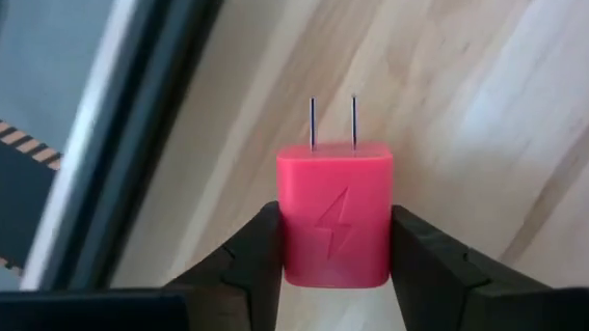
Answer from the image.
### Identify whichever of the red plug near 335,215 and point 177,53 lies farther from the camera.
Point 177,53.

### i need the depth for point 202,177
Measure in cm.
13.9 cm.

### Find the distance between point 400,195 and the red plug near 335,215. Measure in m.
0.044 m.

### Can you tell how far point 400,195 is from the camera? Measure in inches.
4.9 in.

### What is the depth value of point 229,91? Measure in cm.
13.1 cm.

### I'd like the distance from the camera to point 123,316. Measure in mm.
36 mm.

